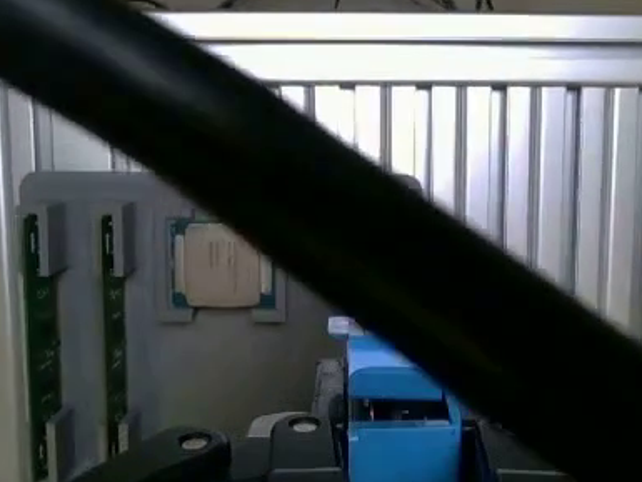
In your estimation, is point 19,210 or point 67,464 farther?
point 67,464

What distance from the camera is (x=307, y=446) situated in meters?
0.108

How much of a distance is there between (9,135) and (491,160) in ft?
0.836

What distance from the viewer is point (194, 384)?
13.85 inches

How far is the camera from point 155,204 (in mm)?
336

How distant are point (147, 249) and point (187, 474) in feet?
0.818

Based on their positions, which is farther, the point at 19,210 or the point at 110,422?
the point at 110,422

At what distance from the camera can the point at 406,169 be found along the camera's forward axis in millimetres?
348

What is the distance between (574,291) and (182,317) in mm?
212

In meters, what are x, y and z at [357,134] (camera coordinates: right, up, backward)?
(0.020, 0.057, -0.346)

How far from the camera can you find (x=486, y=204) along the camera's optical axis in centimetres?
35.2

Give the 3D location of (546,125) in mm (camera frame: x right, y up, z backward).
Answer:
(121, 62, -347)

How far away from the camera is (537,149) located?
34.9 cm

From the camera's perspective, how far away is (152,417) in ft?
1.163

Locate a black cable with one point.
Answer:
[310, 220]

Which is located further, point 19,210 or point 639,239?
point 639,239

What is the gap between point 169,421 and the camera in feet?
1.164

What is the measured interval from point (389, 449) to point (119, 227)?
0.240 m
